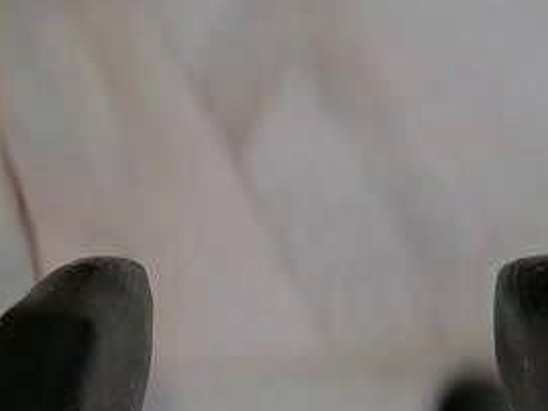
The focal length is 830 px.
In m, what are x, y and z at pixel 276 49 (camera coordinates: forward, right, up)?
(0.738, 0.001, 0.137)

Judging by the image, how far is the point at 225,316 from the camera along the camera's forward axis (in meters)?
0.693

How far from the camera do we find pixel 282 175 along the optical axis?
27.97 inches

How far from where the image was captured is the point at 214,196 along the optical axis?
716mm

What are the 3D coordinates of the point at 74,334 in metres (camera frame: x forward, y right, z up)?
(0.073, -0.018, -0.012)

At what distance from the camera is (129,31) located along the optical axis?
2.533 ft

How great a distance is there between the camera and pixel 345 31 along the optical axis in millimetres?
734

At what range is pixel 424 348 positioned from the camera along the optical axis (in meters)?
0.664

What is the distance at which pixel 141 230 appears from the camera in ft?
2.361

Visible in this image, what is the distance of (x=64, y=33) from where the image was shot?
0.786 meters

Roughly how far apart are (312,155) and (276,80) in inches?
3.03

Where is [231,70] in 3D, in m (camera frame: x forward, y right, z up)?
(0.741, -0.038, 0.120)

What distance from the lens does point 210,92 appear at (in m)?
0.738

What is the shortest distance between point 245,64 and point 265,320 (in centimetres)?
22.8

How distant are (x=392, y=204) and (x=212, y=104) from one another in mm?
181

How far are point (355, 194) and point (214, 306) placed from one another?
0.151 metres

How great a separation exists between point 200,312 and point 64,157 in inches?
7.58

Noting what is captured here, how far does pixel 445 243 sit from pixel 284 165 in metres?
0.150
